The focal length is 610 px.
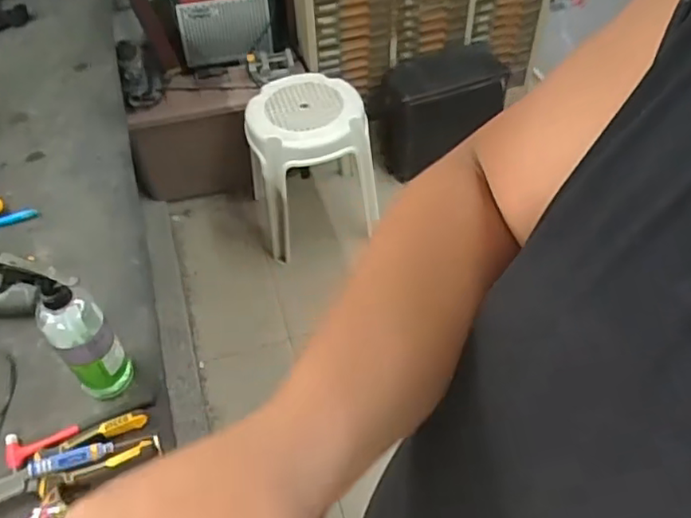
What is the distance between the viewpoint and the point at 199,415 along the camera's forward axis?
5.230ft

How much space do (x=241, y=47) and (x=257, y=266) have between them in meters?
0.718

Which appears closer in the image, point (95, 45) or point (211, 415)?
point (95, 45)

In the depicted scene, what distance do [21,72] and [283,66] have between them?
0.745 meters

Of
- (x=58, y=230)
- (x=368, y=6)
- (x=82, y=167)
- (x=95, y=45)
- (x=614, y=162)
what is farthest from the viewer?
(x=368, y=6)

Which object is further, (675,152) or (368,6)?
(368,6)

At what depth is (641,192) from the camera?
239mm

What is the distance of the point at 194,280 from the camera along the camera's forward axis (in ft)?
5.817

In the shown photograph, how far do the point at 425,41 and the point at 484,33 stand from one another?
0.228m

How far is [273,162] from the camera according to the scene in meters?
1.582

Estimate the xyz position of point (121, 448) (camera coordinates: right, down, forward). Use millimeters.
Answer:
(-262, 220, 711)

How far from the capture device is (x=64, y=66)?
1222 mm

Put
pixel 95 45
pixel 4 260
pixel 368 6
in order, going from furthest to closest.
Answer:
pixel 368 6 → pixel 95 45 → pixel 4 260

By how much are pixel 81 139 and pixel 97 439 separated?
593 mm

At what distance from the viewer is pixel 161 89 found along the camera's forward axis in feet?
5.865

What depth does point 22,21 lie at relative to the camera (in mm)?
1415

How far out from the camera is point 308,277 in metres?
1.762

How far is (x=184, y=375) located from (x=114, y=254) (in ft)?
2.517

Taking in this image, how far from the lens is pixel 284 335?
5.487 feet

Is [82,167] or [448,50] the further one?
[448,50]

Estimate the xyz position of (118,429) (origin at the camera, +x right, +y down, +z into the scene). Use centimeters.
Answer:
(-27.0, 20.1, 72.1)

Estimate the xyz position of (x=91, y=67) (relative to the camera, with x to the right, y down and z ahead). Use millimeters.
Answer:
(-518, -390, 1208)

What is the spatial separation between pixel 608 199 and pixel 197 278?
5.332 ft
